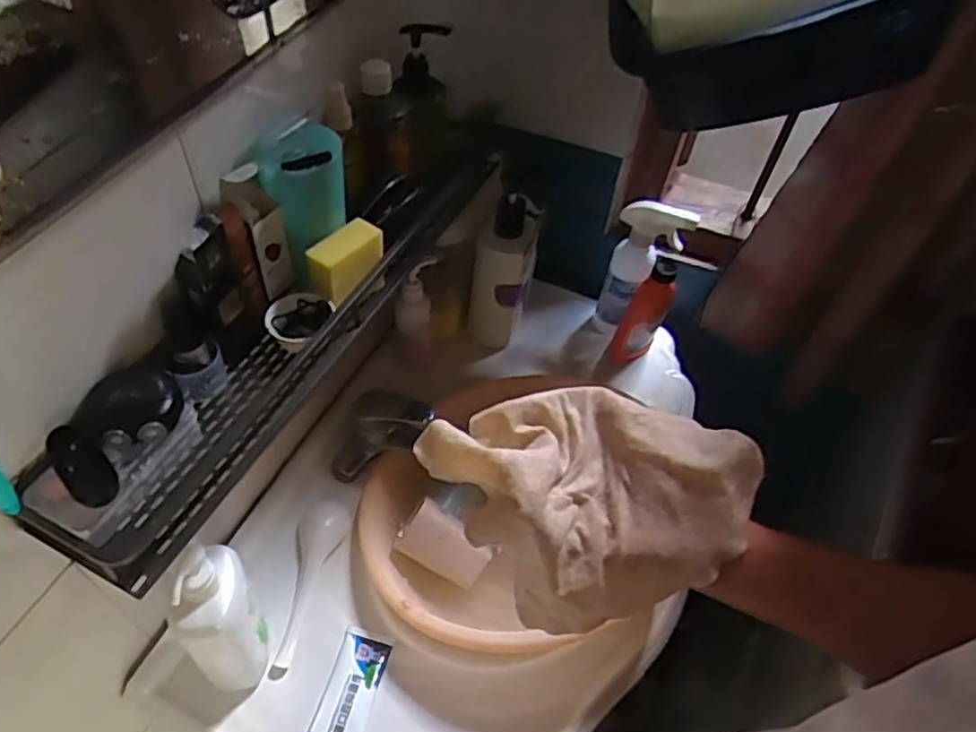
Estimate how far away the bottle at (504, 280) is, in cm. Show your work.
Edge pixels: (516, 192), (491, 349)
True size ≈ 21.2 cm
Size in pixels = √((516 − 491)² + (349 − 192)²) = 159 px
Focal length ≈ 690 px
Distance = focal length × true size / size in pixels = 690 × 21.2 / 159 = 92.0 cm
